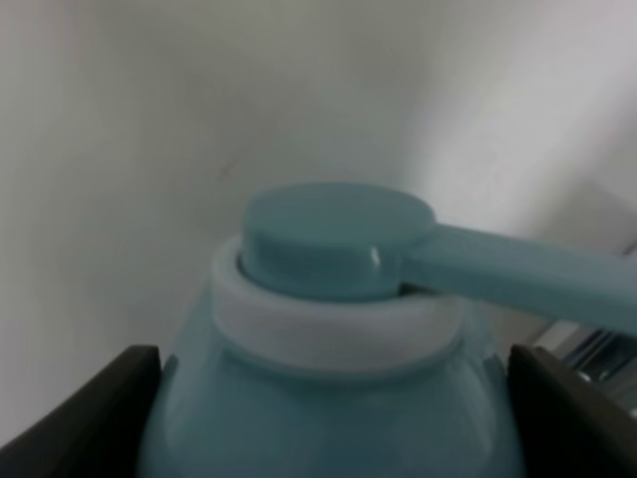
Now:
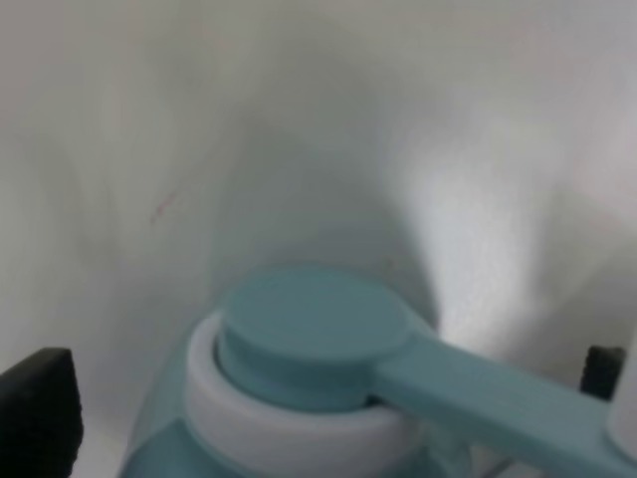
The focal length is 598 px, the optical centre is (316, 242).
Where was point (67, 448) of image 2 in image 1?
on the gripper
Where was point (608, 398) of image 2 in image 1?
on the gripper
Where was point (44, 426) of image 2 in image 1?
on the gripper
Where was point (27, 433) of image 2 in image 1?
on the gripper
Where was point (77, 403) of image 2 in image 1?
on the gripper
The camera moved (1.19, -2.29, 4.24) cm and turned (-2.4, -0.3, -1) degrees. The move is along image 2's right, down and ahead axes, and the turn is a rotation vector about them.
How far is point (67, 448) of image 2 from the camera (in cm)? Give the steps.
In image 1: it moves with the camera, so can't triangulate
Depth by eye ~ 11.4 cm
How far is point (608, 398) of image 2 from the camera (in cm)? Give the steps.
In image 1: it moves with the camera, so can't triangulate
Depth by eye ~ 10.9 cm
